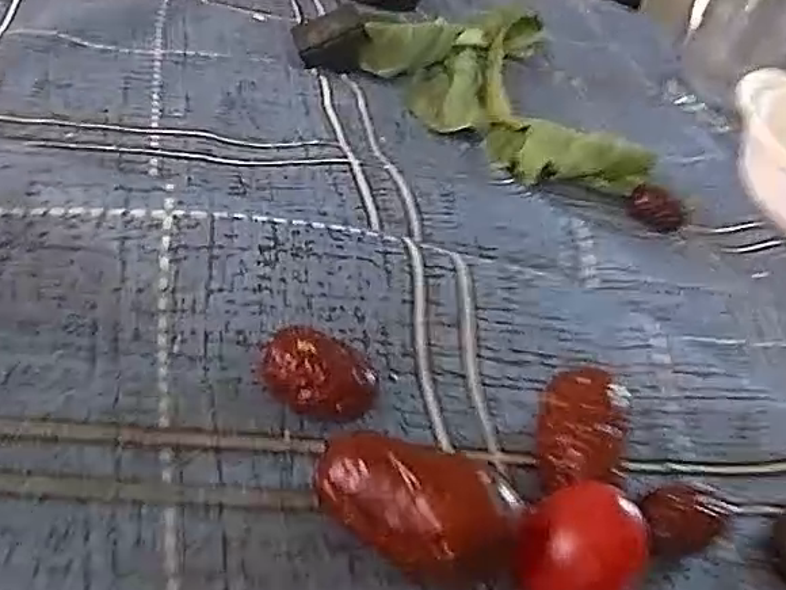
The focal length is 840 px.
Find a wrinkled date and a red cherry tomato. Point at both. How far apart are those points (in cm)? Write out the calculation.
Wrinkled date: pixel (419, 507), depth ≈ 16.9 cm
Red cherry tomato: pixel (586, 544), depth ≈ 17.4 cm
Offset in the image plane ≈ 3.7 cm
Depth offset = 17.4 − 16.9 = 0.5 cm
Straight-line distance = √(offset in the image plane² + depth offset²) = √(3.7² + 0.5²) = 3.7 cm
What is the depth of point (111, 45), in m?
0.306
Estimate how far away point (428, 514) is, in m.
0.169
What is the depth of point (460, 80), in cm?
35.6
